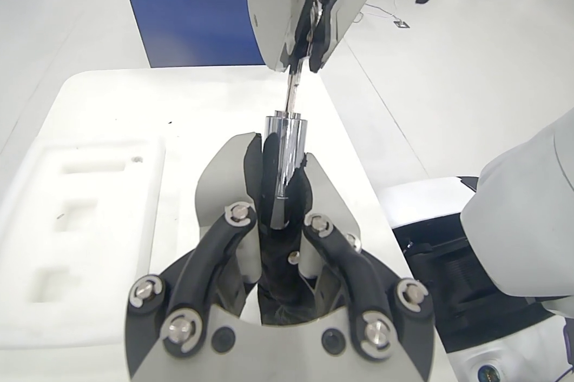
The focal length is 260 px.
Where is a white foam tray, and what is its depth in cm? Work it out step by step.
Pixel: (67, 246)
Edge pixels: (33, 347), (106, 142)
Size in pixels = √((106 - 33)² + (347 - 142)²) = 218 px
True size ≈ 29.4 cm
Distance = focal length × true size / size in pixels = 260 × 29.4 / 218 = 35.1 cm
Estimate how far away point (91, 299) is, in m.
0.287
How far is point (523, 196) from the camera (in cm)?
30.3
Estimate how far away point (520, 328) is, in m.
0.563
